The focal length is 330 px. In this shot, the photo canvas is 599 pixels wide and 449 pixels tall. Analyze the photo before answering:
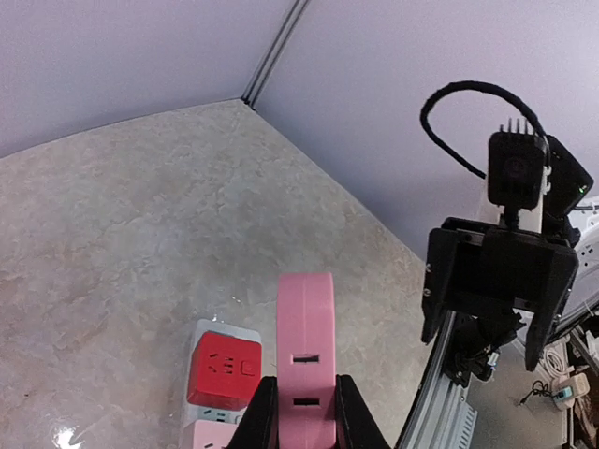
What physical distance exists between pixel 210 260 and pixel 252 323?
107 millimetres

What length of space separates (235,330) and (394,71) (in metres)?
0.616

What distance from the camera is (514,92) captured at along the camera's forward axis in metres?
0.541

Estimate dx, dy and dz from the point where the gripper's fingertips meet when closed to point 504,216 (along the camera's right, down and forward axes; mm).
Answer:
(141, -57, 106)

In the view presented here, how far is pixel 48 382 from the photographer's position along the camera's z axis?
24.1 cm

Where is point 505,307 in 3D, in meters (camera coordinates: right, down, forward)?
(0.147, 0.059, 0.201)

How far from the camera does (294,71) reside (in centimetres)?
78.6

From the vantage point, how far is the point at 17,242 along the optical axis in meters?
0.307

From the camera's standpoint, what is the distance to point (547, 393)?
1.860 ft

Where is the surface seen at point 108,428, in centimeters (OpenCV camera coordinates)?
(-19.1, 20.2, 24.6)

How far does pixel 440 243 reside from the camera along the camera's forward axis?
0.206 m

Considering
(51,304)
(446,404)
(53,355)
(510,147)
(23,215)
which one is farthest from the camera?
(446,404)

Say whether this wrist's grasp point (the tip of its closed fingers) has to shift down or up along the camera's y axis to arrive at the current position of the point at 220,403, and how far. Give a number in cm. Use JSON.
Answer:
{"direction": "down", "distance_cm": 11.7}

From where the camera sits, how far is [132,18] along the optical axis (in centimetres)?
41.1

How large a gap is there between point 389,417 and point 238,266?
314 millimetres

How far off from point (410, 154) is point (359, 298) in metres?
0.364

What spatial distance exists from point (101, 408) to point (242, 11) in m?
0.725

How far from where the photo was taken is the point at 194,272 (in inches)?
16.68

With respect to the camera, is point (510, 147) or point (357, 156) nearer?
point (510, 147)

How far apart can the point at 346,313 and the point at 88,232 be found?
0.398 m

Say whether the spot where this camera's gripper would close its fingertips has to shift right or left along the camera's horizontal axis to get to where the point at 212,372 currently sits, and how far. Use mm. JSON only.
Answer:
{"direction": "left", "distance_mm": 77}

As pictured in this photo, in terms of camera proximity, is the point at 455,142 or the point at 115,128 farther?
the point at 455,142

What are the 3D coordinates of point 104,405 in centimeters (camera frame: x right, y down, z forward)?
(-19.9, 18.3, 26.0)

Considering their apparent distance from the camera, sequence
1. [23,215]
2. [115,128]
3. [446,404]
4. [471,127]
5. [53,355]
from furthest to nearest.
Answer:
1. [471,127]
2. [115,128]
3. [446,404]
4. [23,215]
5. [53,355]

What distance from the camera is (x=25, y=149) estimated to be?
39.0 cm

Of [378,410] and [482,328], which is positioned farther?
[482,328]

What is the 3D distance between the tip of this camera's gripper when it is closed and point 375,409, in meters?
0.393
